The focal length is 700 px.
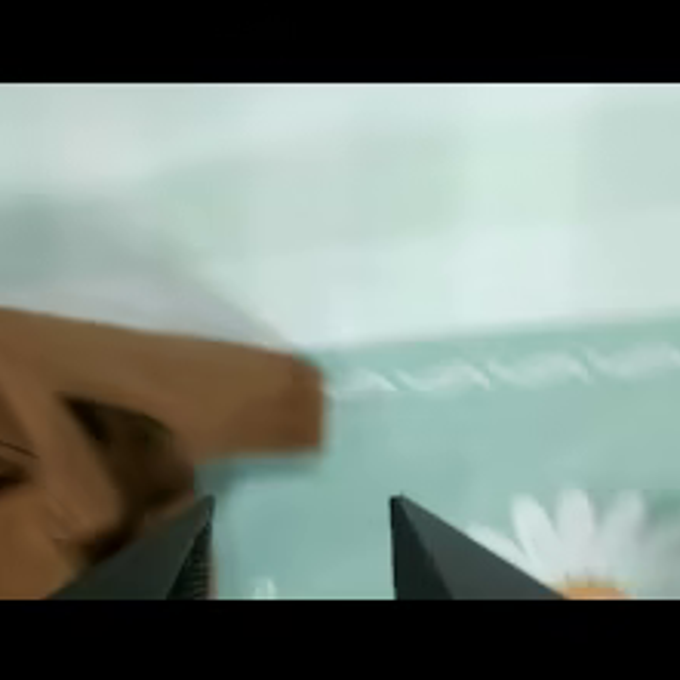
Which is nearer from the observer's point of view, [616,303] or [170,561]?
[170,561]

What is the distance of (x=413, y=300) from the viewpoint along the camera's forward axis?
29.1 cm

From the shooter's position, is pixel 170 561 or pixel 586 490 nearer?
pixel 170 561

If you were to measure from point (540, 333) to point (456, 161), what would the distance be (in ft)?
0.25

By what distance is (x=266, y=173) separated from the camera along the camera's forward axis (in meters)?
0.29

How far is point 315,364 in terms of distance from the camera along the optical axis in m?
0.30

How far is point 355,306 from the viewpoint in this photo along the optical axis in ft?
0.96

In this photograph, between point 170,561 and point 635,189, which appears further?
point 635,189

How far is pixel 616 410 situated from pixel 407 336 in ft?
0.29

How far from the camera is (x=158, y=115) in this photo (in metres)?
0.28

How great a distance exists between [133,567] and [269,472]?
0.18 m

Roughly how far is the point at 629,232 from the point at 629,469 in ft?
0.32

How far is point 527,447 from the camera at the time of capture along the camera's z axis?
0.30 m

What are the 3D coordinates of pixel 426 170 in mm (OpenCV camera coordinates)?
(33, -65, 280)

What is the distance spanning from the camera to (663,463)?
29.5 centimetres

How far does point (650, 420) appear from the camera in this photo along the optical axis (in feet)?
0.96

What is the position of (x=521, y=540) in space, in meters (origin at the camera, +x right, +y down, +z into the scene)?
(0.079, 0.087, 0.309)

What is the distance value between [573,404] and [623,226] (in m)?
0.07

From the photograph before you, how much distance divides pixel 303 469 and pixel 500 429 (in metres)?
0.09

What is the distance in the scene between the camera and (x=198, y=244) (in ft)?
0.96

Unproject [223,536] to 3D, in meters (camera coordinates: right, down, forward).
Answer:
(-0.055, 0.093, 0.325)
